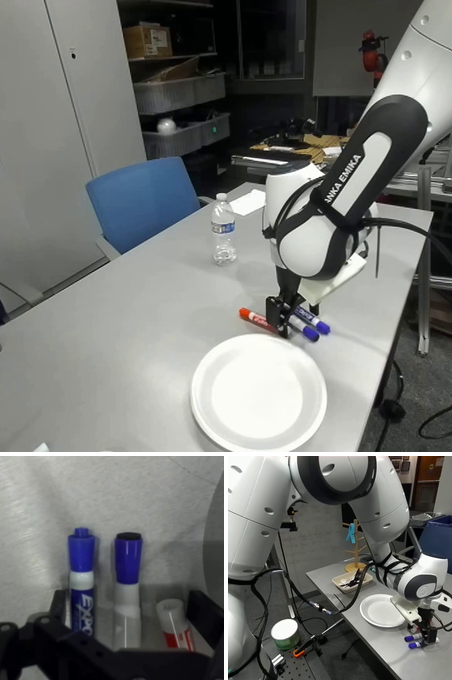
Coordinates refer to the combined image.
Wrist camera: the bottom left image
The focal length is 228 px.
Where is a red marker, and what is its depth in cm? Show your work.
Position in the image: (175, 627)
Opposite edges: (162, 630), (188, 622)
Size in the image = sqrt((188 - 162)^2 + (630 - 622)^2) = 27 px
Real size: about 1.9 cm
Depth = focal length * real size / size in the image = 228 * 1.9 / 27 = 16.0 cm
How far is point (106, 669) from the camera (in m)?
0.077
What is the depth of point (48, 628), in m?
0.110
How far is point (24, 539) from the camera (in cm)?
16.5
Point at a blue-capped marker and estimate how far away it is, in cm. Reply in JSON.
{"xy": [128, 562], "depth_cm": 14.8}
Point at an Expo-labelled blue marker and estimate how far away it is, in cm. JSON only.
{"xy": [81, 555], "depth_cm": 14.8}
